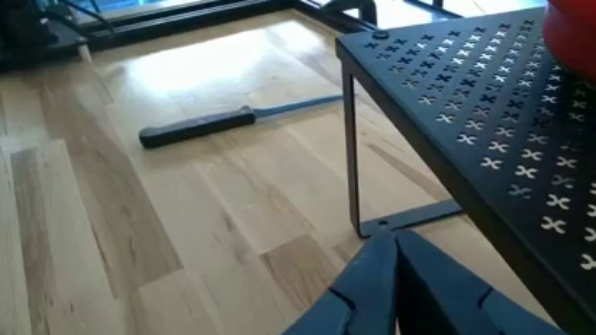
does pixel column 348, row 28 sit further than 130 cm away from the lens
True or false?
false
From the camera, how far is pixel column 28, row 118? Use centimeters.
51.6 cm
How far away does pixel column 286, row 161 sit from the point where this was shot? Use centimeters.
40.7 cm
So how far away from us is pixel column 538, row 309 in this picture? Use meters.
0.256 m
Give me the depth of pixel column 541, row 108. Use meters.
0.176 m
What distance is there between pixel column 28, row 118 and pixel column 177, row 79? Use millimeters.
155 mm
